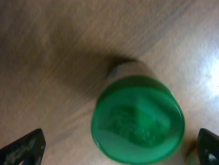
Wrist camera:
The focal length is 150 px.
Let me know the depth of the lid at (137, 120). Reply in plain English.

9.6 centimeters.

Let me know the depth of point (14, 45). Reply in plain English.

18.0 centimeters.

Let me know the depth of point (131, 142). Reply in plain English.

10.2 centimeters.

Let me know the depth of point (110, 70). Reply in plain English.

17.5 centimeters.

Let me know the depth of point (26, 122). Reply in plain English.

21.5 centimeters.

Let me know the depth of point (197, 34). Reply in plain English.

15.1 centimeters.

